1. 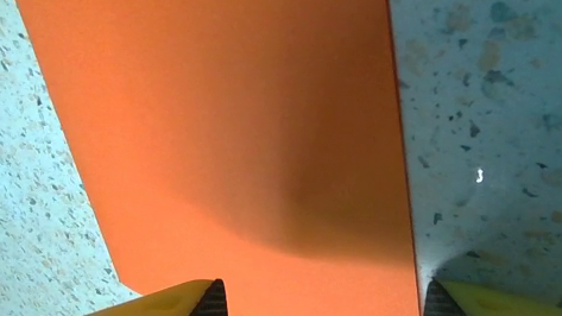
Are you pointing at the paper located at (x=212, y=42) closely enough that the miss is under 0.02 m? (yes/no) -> no
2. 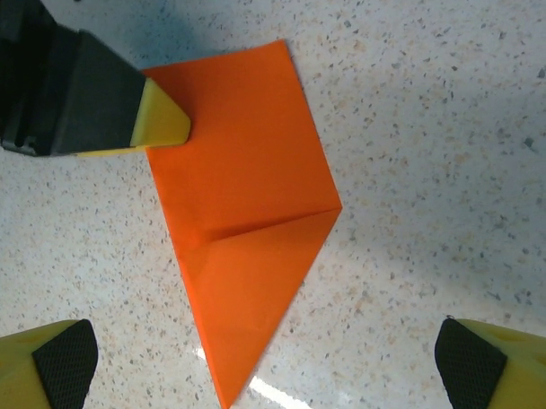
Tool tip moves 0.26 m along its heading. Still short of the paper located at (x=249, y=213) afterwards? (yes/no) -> no
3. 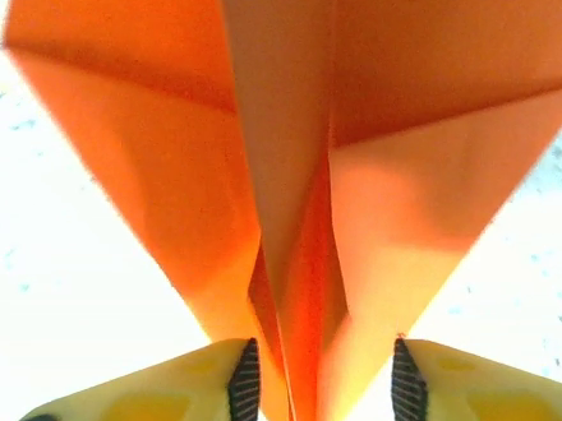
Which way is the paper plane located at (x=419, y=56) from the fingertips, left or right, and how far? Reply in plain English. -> To line the gripper up with the paper plane located at (x=419, y=56), it needs to move 0.017 m to the right.
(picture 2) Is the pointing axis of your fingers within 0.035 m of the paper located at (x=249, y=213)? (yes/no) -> yes
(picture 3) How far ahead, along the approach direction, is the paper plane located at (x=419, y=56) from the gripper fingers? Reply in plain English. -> Ignoring sideways offset, the paper plane located at (x=419, y=56) is ahead of the fingertips along the approach axis by 0.023 m.
